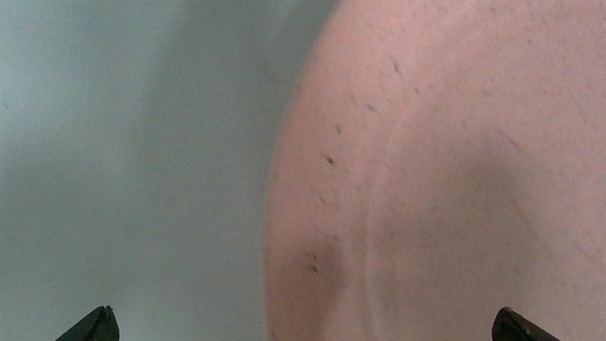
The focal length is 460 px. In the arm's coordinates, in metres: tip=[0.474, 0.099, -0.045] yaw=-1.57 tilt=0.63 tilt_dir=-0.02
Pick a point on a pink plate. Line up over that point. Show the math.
Pink plate: at (464, 220)
Going straight down, the gripper lands at: (278, 298)
Offset right in the picture ≈ 0.056 m
Offset up in the picture ≈ 0.025 m
Picture right, in the arm's axes = (cos(yaw), sin(yaw)) = (cos(-1.57), sin(-1.57)) = (0.001, -1.000)
Picture up, in the arm's axes = (-sin(yaw), cos(yaw)) = (1.000, 0.001)
Move = offset right * picture right + offset up * picture up = 0.056 * (0.001, -1.000) + 0.025 * (1.000, 0.001) = (0.025, -0.056) m
Target = tip + move = (0.474, 0.099) + (0.025, -0.056) = (0.499, 0.043) m
Distance to move = sqrt(0.025^2 + (-0.056)^2) = 0.061 m
Lined up before moving (within 0.02 m)? 0.061 >= 0.02, so no
